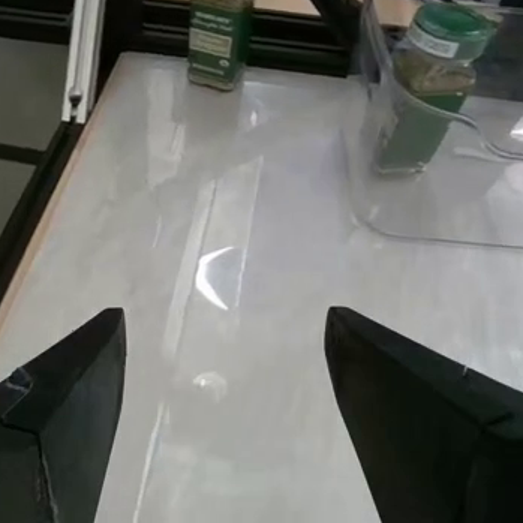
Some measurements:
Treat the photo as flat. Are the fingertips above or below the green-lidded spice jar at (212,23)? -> below
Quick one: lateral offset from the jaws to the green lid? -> right by 14 cm
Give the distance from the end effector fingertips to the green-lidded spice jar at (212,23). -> 33 cm
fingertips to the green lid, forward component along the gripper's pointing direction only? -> 21 cm
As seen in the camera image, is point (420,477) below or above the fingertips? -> below
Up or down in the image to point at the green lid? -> up
